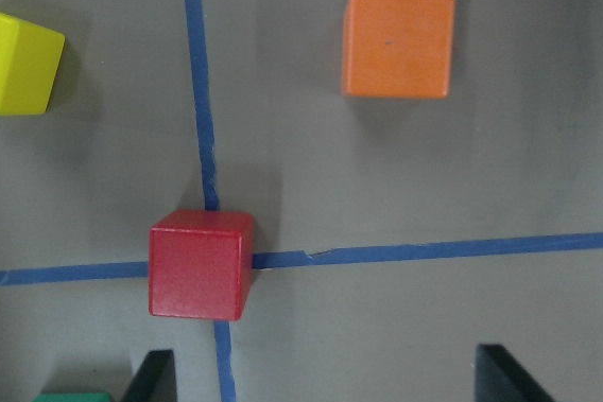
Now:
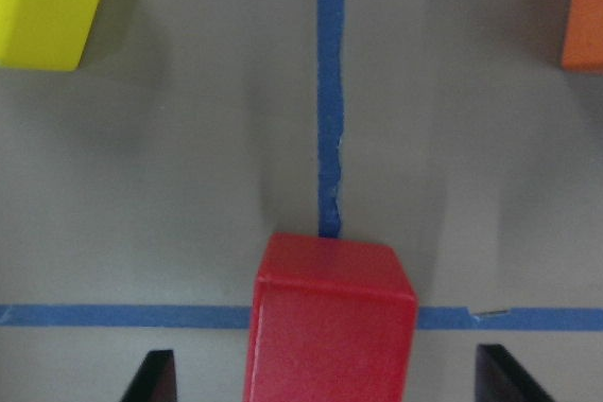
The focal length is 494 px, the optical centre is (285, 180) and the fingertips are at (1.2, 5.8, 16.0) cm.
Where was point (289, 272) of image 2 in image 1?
[170, 224]
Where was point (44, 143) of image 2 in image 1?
[25, 162]
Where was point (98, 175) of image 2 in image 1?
[61, 180]
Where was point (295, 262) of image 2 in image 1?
[179, 221]
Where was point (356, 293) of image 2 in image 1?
[208, 233]
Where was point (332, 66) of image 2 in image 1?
[204, 102]
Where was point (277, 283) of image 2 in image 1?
[162, 230]
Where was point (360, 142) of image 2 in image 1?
[225, 148]
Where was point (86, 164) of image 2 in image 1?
[53, 173]
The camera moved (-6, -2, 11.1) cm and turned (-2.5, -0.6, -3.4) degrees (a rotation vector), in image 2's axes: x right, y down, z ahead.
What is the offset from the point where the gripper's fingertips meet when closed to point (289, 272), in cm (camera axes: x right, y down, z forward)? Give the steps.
Same point in image 1: (170, 224)
Lens distortion: small
With the camera's turn undone = (170, 224) rotated by (2.5, 0.6, 3.4) degrees = (174, 196)
Parallax in x = 174 - 289 = -115 px
Pixels from centre = 174 - 285 = -111 px
Depth = (focal length * move right - pixels from centre * move ahead) / parallax = (494 * (-6) - (-111) * 11.1) / (-115) = (-2964 - (-1232.1)) / (-115) = -1731.9 / (-115) = 15.1 cm
Right of the camera = (x - centre x) * depth / focal length = (289 - 285) * 15.1 / 494 = 0.1 cm
Down from the camera = (y - centre y) * depth / focal length = (272 - 180) * 15.1 / 494 = 2.8 cm
Offset = (right, down, depth) - fingertips = (0.1, 2.8, 15.1) - (1.2, 5.8, 16.0) = (-1.1, -3.0, -0.9) cm
Would closing now pinch that exact spot? no
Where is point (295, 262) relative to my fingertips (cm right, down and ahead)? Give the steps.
Same point in image 1: (179, 221)
Lens distortion: small
With the camera's turn undone = (179, 221) rotated by (2.5, 0.6, 3.4) degrees = (183, 193)
Parallax in x = 183 - 295 = -112 px
Pixels from centre = 183 - 285 = -102 px
Depth = (focal length * move right - pixels from centre * move ahead) / parallax = (494 * (-6) - (-102) * 11.1) / (-112) = (-2964 - (-1132.2)) / (-112) = -1831.8 / (-112) = 16.4 cm
Right of the camera = (x - centre x) * depth / focal length = (295 - 285) * 16.4 / 494 = 0.3 cm
Down from the camera = (y - centre y) * depth / focal length = (262 - 180) * 16.4 / 494 = 2.7 cm
Offset = (right, down, depth) - fingertips = (0.3, 2.7, 16.4) - (1.2, 5.8, 16.0) = (-0.9, -3.1, 0.4) cm
Would closing now pinch that exact spot? no
